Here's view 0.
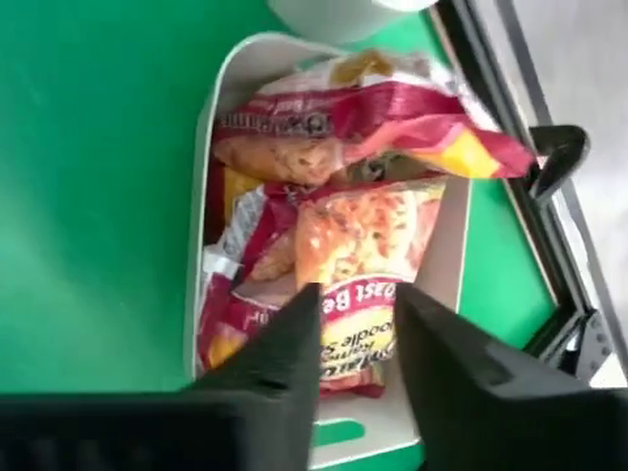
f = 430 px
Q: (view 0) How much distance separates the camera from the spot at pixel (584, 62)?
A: 162.8 centimeters
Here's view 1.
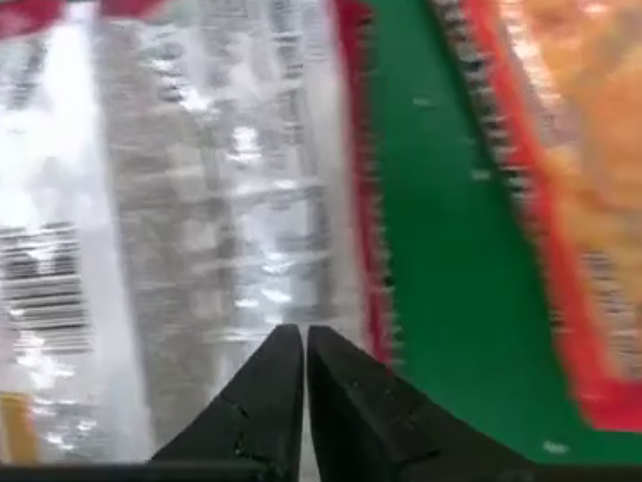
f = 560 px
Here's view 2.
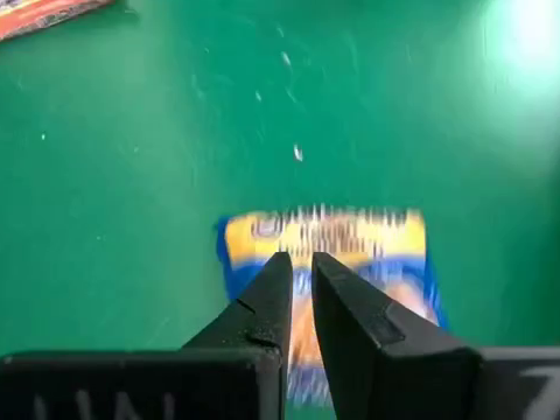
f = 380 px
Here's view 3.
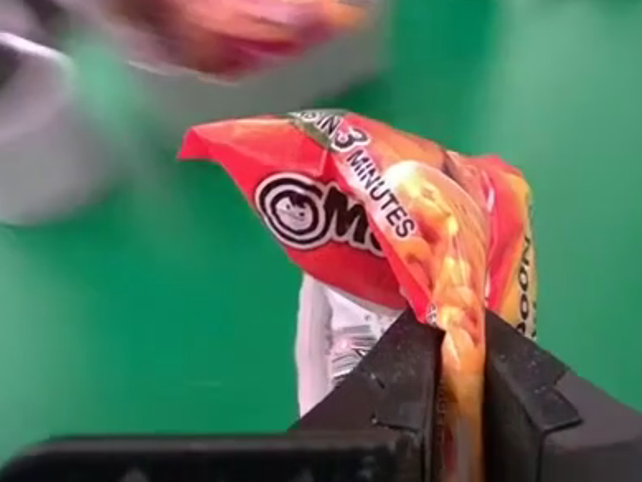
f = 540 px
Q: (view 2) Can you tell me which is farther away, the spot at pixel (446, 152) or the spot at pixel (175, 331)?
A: the spot at pixel (446, 152)
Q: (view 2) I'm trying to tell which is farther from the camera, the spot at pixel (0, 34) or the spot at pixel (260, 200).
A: the spot at pixel (0, 34)
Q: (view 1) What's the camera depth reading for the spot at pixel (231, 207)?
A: 11.3 centimeters
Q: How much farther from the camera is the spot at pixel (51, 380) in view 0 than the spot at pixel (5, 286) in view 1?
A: 11.5 centimeters
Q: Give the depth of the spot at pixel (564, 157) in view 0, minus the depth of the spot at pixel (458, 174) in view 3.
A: 23.9 centimeters
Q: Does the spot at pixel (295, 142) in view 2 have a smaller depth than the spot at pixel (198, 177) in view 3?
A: yes
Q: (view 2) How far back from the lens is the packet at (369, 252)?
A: 22.2 centimeters
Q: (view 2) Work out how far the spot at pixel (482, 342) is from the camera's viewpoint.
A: 23.9 centimeters
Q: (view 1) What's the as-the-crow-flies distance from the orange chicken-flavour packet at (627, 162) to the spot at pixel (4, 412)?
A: 13.7 centimeters
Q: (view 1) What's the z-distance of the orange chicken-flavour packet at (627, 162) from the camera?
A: 10.6 centimeters
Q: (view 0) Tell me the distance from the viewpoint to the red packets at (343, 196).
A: 19.4 centimeters
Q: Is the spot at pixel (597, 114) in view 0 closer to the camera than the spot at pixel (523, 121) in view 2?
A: no
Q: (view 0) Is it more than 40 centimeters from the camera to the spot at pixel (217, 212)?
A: no
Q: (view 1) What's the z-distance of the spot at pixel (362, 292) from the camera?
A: 11.5 centimeters
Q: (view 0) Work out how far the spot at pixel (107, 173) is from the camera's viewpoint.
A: 22.9 centimeters
